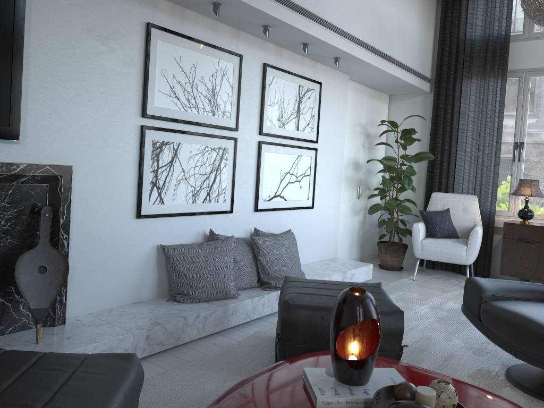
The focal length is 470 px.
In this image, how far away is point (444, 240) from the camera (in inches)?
172

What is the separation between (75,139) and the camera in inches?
91.3

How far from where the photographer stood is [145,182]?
105 inches

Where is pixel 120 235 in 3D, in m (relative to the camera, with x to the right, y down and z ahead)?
(-0.83, 0.28, 2.57)

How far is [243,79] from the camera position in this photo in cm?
327

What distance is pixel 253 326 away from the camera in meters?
2.85

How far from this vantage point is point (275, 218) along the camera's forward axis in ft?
12.1

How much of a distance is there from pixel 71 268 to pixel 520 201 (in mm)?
4141

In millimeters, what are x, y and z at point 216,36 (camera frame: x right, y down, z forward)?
(-358, -958, 3033)

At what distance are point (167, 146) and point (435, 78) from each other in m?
3.39

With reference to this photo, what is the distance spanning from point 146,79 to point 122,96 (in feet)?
0.58

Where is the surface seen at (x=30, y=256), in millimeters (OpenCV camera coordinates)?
(-1059, 314, 2061)

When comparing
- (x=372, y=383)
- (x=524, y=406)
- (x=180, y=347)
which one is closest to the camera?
(x=372, y=383)

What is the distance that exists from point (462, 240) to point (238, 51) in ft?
9.14

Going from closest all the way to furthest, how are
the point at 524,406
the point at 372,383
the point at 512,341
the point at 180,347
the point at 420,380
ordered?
the point at 372,383 < the point at 420,380 < the point at 524,406 < the point at 512,341 < the point at 180,347

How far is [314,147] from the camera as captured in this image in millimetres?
4064

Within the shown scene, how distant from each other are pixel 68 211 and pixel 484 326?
2124mm

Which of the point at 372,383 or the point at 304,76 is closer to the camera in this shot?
the point at 372,383

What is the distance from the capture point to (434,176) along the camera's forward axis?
4.96 meters

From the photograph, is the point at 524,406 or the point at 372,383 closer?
the point at 372,383

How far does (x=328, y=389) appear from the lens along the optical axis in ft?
4.49

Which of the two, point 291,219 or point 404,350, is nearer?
point 404,350

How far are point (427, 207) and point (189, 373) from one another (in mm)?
3388
